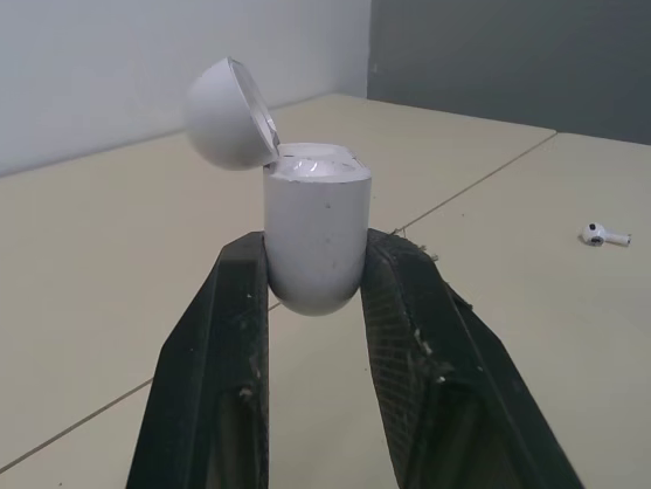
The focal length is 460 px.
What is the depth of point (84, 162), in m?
0.568
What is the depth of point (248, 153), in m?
0.080
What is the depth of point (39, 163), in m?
0.557
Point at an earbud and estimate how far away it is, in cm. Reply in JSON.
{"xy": [595, 234], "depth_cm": 33.5}
